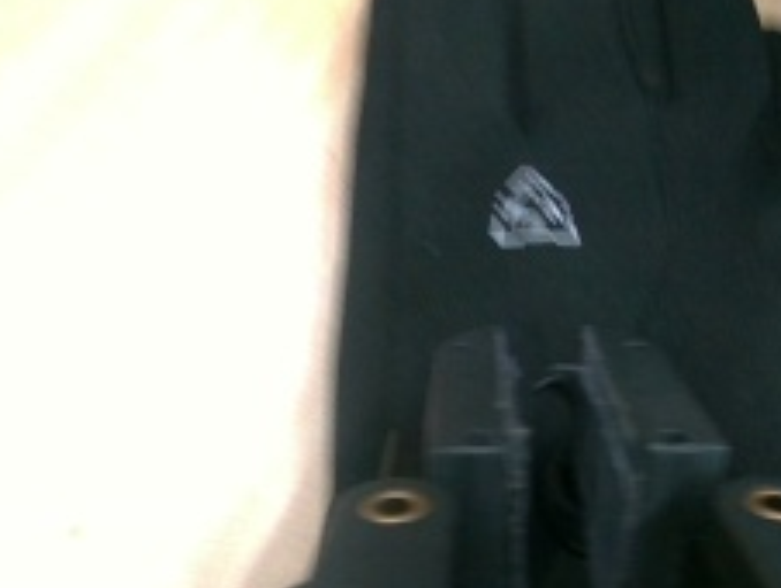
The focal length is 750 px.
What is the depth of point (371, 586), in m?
0.063
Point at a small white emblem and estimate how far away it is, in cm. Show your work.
Pixel: (533, 209)
Edge pixels: (492, 207), (568, 207)
Span in the image = 568 - 492 = 76 px
Actual span ≈ 1.7 cm
Depth = focal length × actual span / span in the image = 750 × 1.7 / 76 = 16.8 cm
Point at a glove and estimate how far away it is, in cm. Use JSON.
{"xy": [620, 247], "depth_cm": 16.3}
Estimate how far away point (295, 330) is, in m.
0.151
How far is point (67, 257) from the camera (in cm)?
15.2
